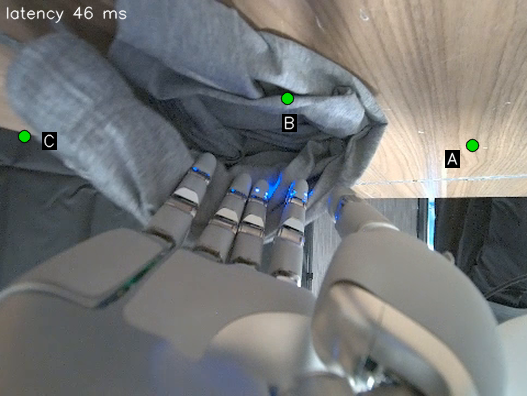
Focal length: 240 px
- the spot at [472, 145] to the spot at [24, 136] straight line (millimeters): 620
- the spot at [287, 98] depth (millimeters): 164
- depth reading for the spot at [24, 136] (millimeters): 371
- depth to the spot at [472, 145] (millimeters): 299
